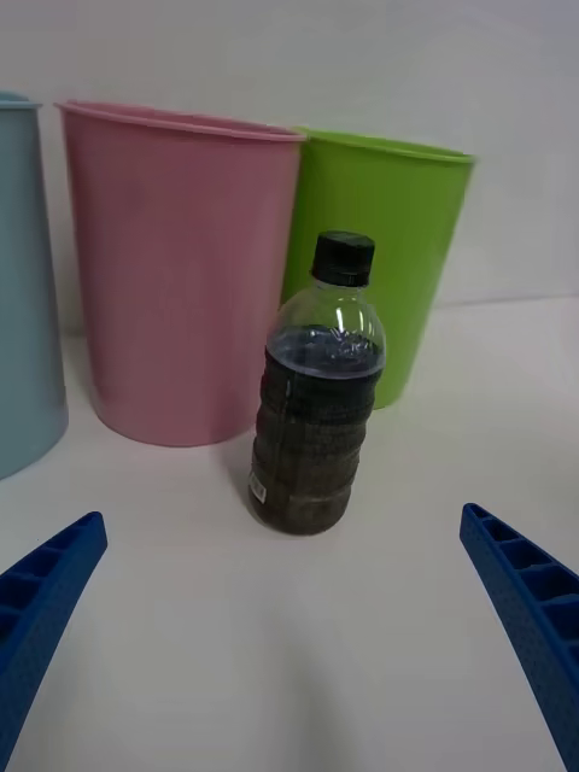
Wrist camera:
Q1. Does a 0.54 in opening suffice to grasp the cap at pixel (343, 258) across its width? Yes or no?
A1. no

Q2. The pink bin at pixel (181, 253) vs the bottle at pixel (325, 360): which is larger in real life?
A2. my pick is the pink bin

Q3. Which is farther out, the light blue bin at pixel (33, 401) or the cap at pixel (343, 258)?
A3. The light blue bin is deeper.

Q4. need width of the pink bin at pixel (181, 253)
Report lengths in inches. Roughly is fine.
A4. Something like 5 in.

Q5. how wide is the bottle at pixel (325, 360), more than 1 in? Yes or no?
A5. yes

